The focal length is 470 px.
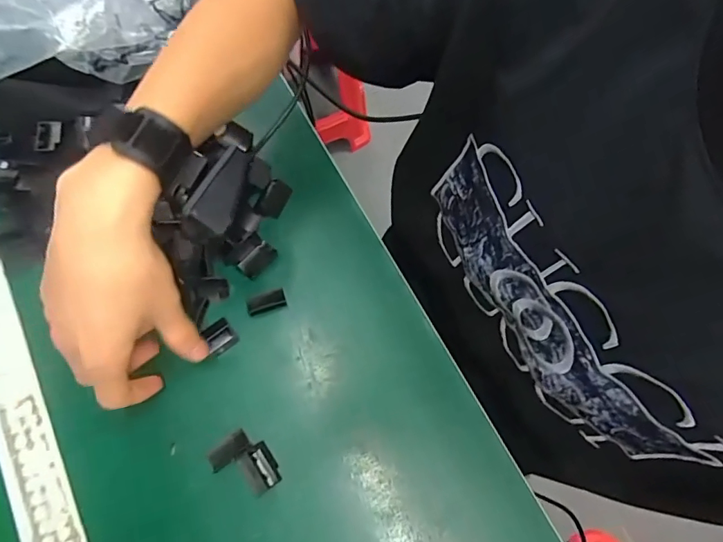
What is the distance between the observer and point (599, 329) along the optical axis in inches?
9.51

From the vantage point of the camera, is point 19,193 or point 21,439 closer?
point 21,439

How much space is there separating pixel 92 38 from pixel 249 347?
0.279m

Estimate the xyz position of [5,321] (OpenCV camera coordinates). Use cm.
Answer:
(-29.1, 4.1, 38.2)

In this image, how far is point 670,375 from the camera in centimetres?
21.9

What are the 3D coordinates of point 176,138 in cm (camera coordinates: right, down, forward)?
(-11.1, -7.9, 28.0)

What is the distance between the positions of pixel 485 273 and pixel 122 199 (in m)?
0.226

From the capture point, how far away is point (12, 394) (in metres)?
0.365

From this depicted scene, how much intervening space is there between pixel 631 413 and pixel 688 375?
0.052m

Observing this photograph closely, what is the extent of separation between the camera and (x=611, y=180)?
0.206m

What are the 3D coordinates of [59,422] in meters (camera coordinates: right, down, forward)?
(-0.231, 0.116, 0.358)

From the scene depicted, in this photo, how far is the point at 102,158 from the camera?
0.893ft

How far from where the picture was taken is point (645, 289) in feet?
0.696

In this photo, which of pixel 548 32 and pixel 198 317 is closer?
pixel 548 32

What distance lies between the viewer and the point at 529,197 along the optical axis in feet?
0.818

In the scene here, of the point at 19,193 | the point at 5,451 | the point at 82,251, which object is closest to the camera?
the point at 82,251

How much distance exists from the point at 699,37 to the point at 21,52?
1.437ft

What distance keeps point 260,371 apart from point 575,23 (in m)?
0.309

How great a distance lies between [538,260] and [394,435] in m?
0.185

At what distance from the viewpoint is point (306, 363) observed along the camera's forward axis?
1.253ft

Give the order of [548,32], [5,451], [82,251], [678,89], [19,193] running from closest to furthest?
[678,89], [548,32], [82,251], [5,451], [19,193]

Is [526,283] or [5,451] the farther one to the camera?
[5,451]

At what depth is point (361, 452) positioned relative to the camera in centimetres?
35.8
